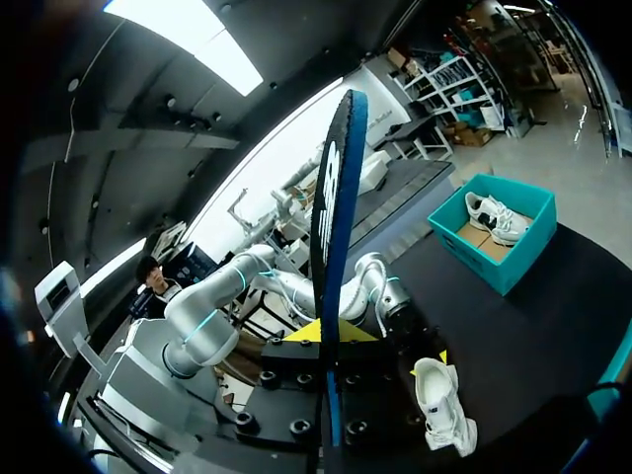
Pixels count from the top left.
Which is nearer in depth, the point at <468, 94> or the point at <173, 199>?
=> The point at <468, 94>
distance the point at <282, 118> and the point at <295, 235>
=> ~2.69 metres
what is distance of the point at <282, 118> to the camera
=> ~3.93 metres
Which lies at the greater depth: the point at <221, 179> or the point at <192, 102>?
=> The point at <221, 179>
